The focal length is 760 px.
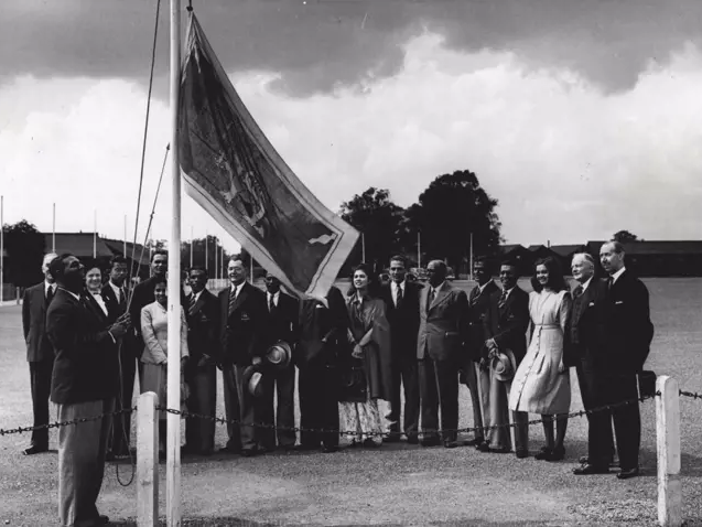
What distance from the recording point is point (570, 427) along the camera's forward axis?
9.55 m

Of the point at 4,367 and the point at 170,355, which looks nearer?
the point at 170,355

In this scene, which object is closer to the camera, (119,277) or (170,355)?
(170,355)

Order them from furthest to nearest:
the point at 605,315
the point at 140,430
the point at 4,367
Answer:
the point at 4,367 → the point at 605,315 → the point at 140,430

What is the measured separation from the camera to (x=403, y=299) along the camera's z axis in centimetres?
928

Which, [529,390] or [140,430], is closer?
[140,430]

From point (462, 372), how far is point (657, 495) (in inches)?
115

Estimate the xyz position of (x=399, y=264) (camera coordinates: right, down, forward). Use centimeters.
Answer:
(58, 1, 916)

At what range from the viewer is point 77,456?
5806 mm

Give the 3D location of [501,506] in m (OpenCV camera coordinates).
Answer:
(1.23, 1.98, 6.23)

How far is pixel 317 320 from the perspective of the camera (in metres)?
8.72

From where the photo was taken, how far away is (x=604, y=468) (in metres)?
7.35

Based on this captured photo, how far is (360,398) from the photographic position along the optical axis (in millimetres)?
8758

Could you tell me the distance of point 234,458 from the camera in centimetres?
811

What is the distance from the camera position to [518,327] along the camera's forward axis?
8.37 metres

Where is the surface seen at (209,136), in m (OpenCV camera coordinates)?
(-1.11, -1.00, 6.03)

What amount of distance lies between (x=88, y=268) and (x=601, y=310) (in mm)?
4930

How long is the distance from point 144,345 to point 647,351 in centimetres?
511

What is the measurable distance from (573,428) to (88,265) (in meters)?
6.04

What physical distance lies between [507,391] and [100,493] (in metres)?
4.39

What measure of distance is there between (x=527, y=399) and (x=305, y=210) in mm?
3337

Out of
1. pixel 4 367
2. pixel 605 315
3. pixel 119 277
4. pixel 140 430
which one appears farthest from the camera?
pixel 4 367

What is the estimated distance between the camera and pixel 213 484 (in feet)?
23.0
